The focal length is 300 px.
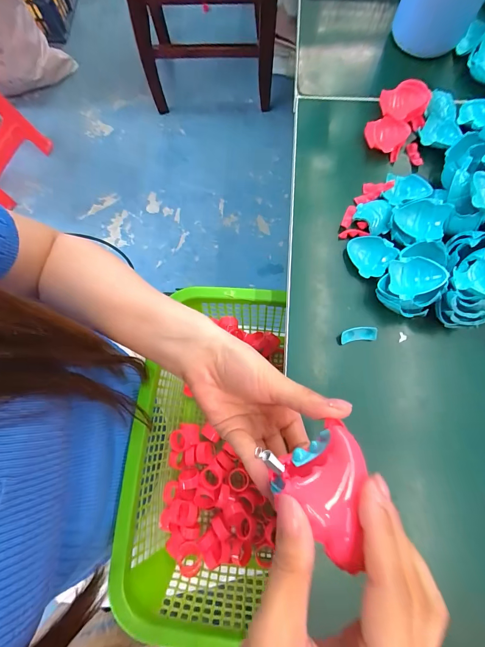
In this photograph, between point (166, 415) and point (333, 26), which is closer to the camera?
point (166, 415)

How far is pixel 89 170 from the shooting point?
1359mm

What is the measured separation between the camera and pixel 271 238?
3.769ft

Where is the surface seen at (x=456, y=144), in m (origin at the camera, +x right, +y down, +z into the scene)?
(0.218, -0.181, 0.308)

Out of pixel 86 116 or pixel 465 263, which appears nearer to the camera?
pixel 465 263

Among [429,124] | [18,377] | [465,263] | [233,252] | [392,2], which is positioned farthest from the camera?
[233,252]

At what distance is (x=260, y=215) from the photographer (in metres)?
1.160

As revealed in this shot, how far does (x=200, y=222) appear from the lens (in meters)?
1.156

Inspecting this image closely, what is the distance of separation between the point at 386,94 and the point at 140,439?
45.2cm

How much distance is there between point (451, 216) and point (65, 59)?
1.764 meters

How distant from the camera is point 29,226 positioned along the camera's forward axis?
11.18 inches

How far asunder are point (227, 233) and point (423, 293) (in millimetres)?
976

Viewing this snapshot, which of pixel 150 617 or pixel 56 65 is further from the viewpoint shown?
pixel 56 65

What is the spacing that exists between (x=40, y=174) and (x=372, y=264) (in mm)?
1637

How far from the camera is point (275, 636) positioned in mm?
127

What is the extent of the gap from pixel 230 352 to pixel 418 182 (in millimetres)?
265

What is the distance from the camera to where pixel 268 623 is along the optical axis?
0.424 ft

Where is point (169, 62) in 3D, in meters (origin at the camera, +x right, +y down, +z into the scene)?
(-0.276, -0.992, 1.150)

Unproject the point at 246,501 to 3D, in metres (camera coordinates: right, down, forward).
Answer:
(0.005, 0.214, 0.365)

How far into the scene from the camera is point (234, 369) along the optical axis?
0.214 metres

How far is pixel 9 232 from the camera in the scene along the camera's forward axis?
24.0 cm

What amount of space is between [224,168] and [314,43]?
79.7 cm

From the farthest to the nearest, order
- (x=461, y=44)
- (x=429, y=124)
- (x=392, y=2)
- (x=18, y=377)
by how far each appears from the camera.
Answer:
(x=392, y=2) > (x=461, y=44) > (x=429, y=124) > (x=18, y=377)
